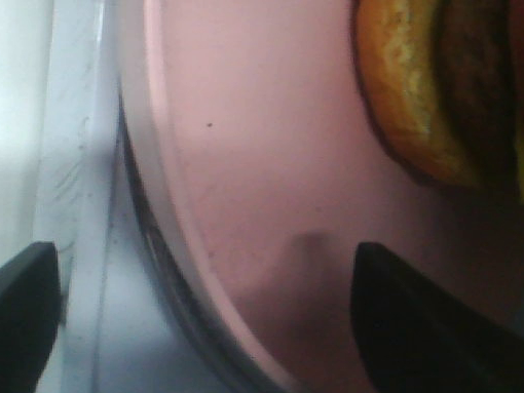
**Question:** To bring the burger located at (x=447, y=9) to the pink plate located at (x=268, y=173), is the motion to the right or to the left in the image?
**Answer:** left

**Question:** From what you can see on screen, is the burger located at (x=447, y=9) up or down from the pink plate located at (x=268, y=173)?
**Answer:** up

**Question:** Does pushing the gripper 1 inch ahead make its fingertips overshoot the burger located at (x=447, y=9)? Answer yes or no.
**Answer:** no

